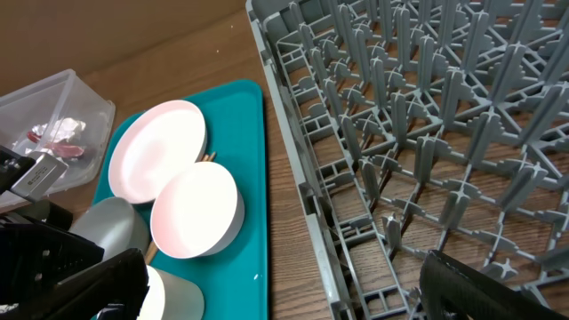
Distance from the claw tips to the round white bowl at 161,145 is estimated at 44.0 cm.
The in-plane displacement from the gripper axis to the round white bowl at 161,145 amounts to 20.5 cm left and 10.9 cm down.
